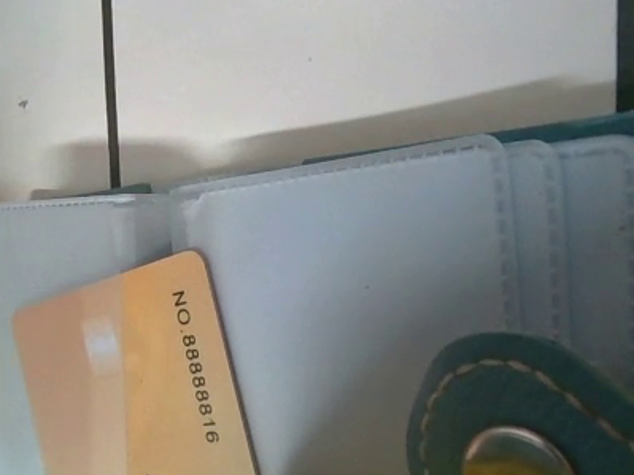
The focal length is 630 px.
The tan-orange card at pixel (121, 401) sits 4.2 in from the camera.
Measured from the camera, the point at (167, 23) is 4.7 in away.
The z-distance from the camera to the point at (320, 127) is 3.8 in.
